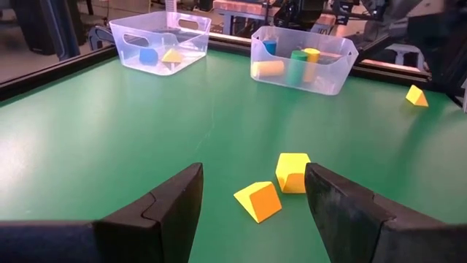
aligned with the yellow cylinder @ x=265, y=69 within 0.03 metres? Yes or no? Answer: no
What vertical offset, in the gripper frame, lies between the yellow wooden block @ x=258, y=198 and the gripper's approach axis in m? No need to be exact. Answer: down by 0.07 metres
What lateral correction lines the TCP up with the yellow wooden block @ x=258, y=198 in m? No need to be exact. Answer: right by 0.01 metres
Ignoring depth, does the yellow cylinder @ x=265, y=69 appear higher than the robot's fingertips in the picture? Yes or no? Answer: yes
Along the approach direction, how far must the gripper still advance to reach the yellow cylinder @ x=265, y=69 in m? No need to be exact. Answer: 0.38 metres
